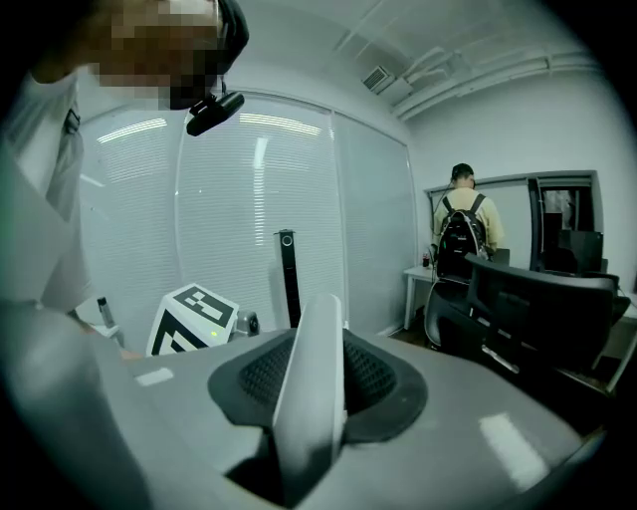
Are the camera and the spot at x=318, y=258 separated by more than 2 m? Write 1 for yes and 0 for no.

0

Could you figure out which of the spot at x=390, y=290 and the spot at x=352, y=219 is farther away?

Between the spot at x=352, y=219 and the spot at x=390, y=290, the one that lies farther from the camera is the spot at x=390, y=290.

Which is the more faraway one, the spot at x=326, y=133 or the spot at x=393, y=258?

Between the spot at x=326, y=133 and the spot at x=393, y=258, the more distant from the lens is the spot at x=393, y=258.

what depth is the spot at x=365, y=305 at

The spot at x=365, y=305 appears at a camera distance of 1.35 m.

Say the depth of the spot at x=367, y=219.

The distance between the lens and the spot at x=367, y=219 is 1.27 m.

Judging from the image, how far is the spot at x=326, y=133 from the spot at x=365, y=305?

The distance from the spot at x=326, y=133 to the spot at x=365, y=305 is 1.54 m.

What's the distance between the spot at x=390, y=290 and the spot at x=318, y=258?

The Euclidean distance from the spot at x=390, y=290 to the spot at x=318, y=258 measures 0.93 m.

